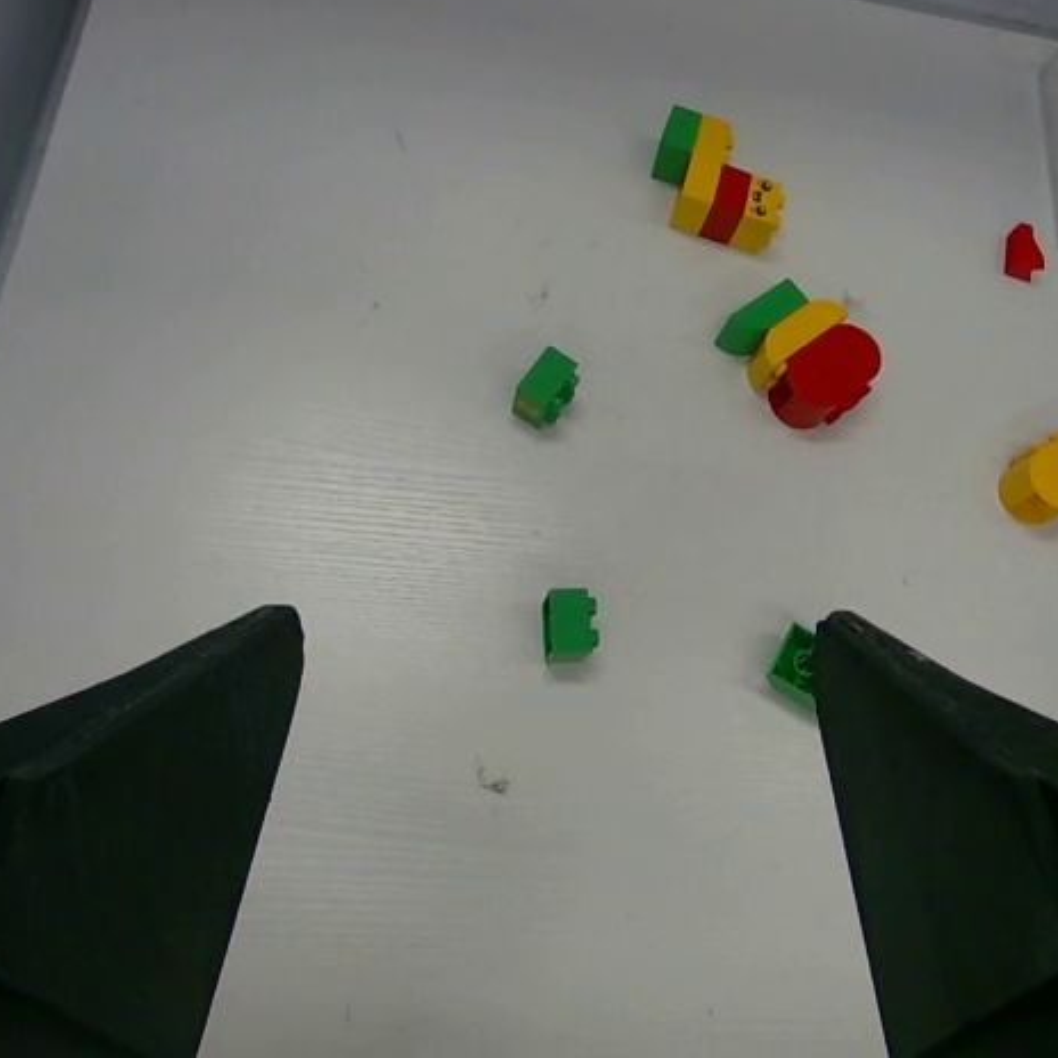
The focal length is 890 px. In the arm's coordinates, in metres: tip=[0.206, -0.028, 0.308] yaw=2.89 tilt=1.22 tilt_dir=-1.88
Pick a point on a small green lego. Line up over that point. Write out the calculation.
Small green lego: at (550, 384)
Going straight down, the gripper lands at: (469, 760)
Offset right in the picture ~ 0.031 m
Offset up in the picture ~ 0.188 m
Picture right, in the arm's axes = (cos(yaw), sin(yaw)) = (cos(2.89), sin(2.89)) = (-0.969, 0.249)
Picture up, in the arm's axes = (-sin(yaw), cos(yaw)) = (-0.249, -0.969)
Move = offset right * picture right + offset up * picture up = 0.031 * (-0.969, 0.249) + 0.188 * (-0.249, -0.969) = (-0.077, -0.174) m
Goal = tip + move = (0.206, -0.028) + (-0.077, -0.174) = (0.129, -0.202) m
Distance to move = sqrt((-0.077)**2 + (-0.174)**2) = 0.190 m
Lined up already (within 0.02 m)? 0.190 >= 0.02, so no
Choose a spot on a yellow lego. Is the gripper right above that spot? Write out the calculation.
Yellow lego: at (817, 315)
Going straight down, the gripper lands at: (469, 760)
Offset right in the picture ~ 0.181 m
Offset up in the picture ~ 0.244 m
Picture right, in the arm's axes = (cos(yaw), sin(yaw)) = (cos(2.89), sin(2.89)) = (-0.969, 0.249)
Picture up, in the arm's axes = (-sin(yaw), cos(yaw)) = (-0.249, -0.969)
Move = offset right * picture right + offset up * picture up = 0.181 * (-0.969, 0.249) + 0.244 * (-0.249, -0.969) = (-0.236, -0.191) m
Goal = tip + move = (0.206, -0.028) + (-0.236, -0.191) = (-0.030, -0.219) m
Distance to move = sqrt((-0.236)**2 + (-0.191)**2) = 0.304 m
Lined up (within 0.02 m)? 0.304 >= 0.02, so no
